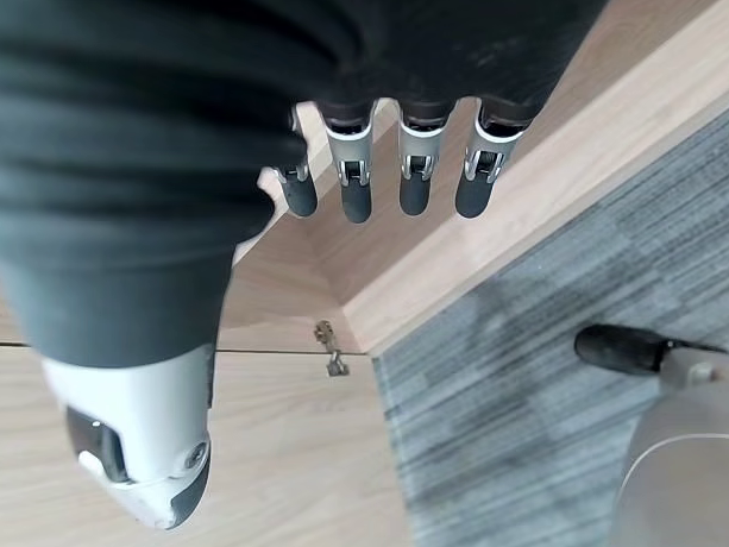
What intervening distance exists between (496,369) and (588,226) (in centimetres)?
26.7

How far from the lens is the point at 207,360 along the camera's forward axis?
2.90 inches

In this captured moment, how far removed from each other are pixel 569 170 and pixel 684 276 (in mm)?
213

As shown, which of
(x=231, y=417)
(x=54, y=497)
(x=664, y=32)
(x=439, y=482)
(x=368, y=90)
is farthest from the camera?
(x=439, y=482)

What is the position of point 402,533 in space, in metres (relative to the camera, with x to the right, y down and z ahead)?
(0.067, 0.458, 0.635)

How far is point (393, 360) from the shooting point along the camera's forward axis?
2.419ft

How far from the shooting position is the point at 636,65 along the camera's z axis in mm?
538

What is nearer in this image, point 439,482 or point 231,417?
point 231,417

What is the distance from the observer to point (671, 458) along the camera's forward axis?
0.671 ft

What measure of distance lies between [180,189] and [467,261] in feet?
1.980

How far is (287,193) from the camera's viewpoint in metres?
0.168

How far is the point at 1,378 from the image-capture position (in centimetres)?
26.3

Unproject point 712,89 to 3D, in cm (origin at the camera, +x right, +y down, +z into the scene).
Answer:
(43.5, -22.9, 49.1)

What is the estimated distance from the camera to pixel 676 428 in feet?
0.731

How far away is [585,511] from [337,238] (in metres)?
0.613

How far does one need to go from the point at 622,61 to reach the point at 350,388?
626mm

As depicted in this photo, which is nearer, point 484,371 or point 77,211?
point 77,211

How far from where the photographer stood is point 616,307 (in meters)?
0.569

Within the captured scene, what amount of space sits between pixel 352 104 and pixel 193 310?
49mm

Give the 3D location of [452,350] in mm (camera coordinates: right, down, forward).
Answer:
(160, 140, 680)

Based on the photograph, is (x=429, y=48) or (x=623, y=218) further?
(x=623, y=218)

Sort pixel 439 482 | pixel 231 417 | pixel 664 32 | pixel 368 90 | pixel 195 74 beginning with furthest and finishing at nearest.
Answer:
pixel 439 482, pixel 664 32, pixel 231 417, pixel 368 90, pixel 195 74

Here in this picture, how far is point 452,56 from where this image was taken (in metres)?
0.064
